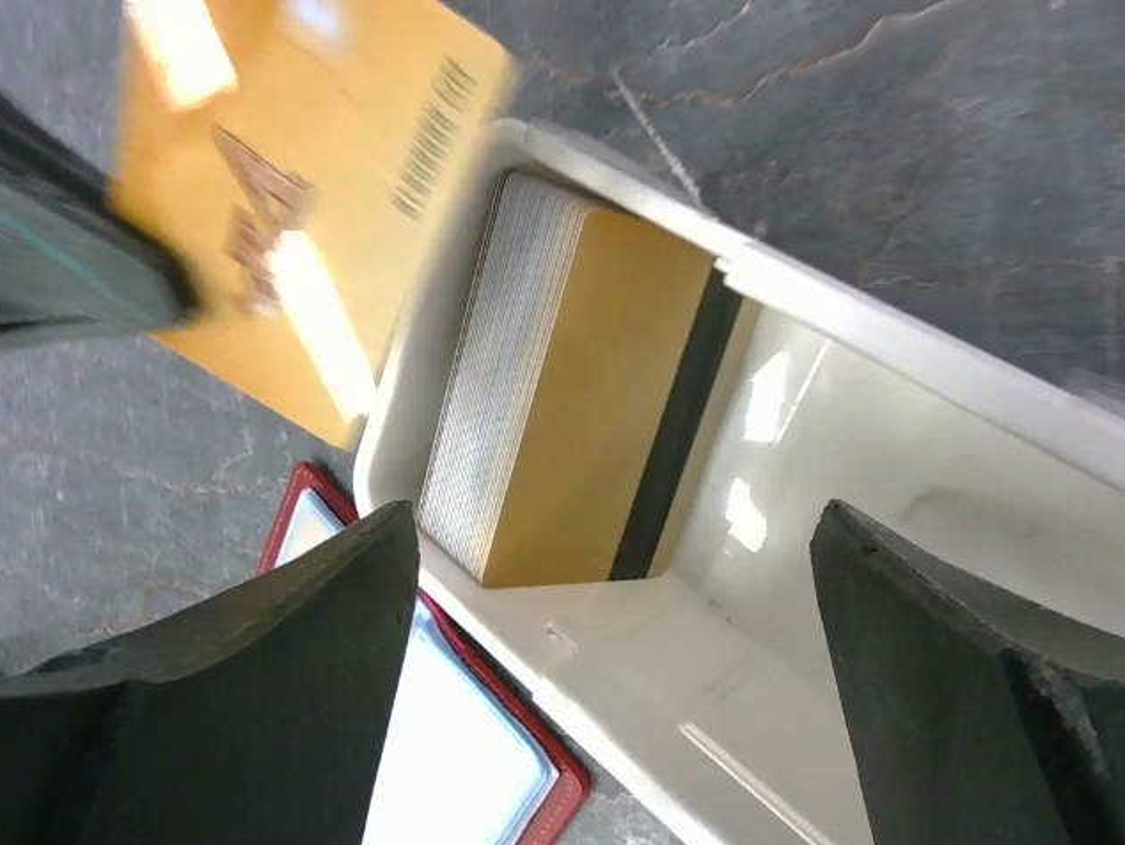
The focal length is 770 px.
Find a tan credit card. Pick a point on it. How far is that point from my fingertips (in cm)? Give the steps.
Where the fingertips would meet: at (614, 515), depth ≈ 15.0 cm
Tan credit card: at (314, 105), depth ≈ 11.3 cm
Ahead = object depth - fingertip depth = 11.3 - 15.0 = -3.7 cm
Right of the fingertips ≈ -4.4 cm
Down from the fingertips ≈ -6.5 cm
Straight-line distance = √(ahead² + right² + down²) = √((-3.7)² + (-4.4)² + (-6.5)²) = 8.7 cm
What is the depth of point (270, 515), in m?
0.311
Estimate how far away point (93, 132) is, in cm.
37.8
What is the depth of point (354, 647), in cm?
11.1
